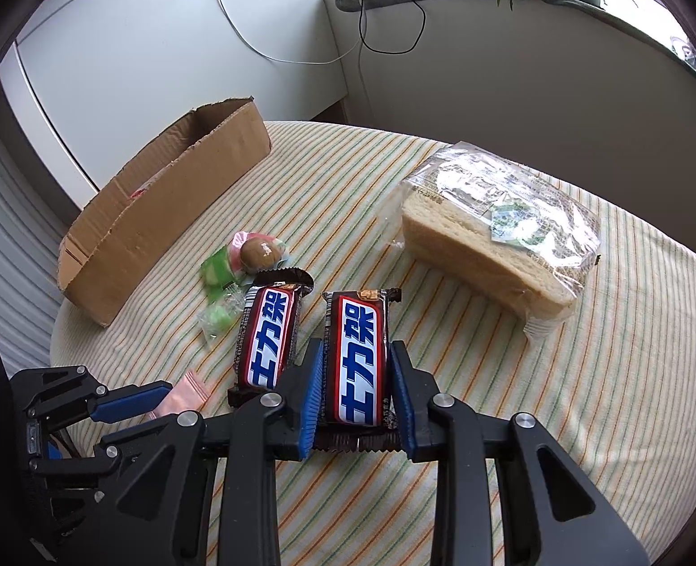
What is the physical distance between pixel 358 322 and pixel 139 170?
36.2cm

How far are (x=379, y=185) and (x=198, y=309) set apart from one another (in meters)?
0.159

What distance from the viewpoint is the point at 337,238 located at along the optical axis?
0.178 metres

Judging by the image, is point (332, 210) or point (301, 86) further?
point (301, 86)

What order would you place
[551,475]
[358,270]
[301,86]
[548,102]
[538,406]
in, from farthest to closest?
1. [301,86]
2. [548,102]
3. [358,270]
4. [538,406]
5. [551,475]

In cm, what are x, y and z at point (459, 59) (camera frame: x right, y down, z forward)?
(22.0, -44.5, 38.3)

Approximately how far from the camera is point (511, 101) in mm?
389

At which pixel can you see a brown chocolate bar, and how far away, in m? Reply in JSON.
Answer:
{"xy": [358, 353], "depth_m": 0.107}

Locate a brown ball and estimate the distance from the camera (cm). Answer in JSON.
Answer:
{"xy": [260, 253], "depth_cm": 16.6}

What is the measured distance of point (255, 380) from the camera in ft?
0.385

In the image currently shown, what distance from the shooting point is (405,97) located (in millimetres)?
533

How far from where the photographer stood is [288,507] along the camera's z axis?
0.097 meters

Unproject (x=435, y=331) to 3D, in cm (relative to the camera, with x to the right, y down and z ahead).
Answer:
(4.4, 2.4, 13.3)

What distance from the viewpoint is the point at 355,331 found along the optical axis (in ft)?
0.367

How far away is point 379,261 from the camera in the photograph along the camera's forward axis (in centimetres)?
16.2

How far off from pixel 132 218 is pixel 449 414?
0.240m

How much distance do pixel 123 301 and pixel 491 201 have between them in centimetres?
29.3

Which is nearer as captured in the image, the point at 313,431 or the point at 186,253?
the point at 313,431

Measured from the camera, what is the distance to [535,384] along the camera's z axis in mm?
105
